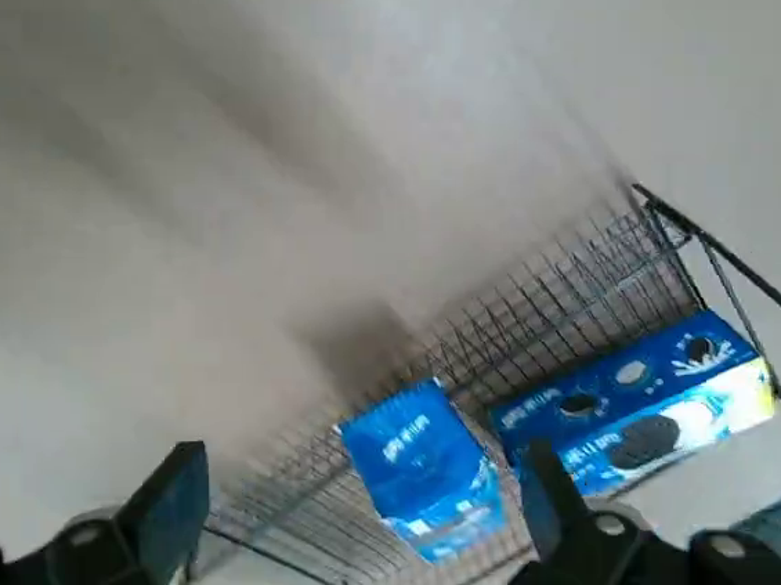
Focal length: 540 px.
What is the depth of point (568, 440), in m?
0.34
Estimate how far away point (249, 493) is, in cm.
41.0
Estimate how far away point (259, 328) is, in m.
0.34
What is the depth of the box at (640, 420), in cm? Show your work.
Real span ≈ 7.9 cm
Edge pixels: (611, 355), (661, 465)
Apparent span = √((661 - 611)² + (465 - 355)²) = 121 px
Distance from the camera = focal length · real span / apparent span = 540 · 7.9 / 121 = 35.3 cm
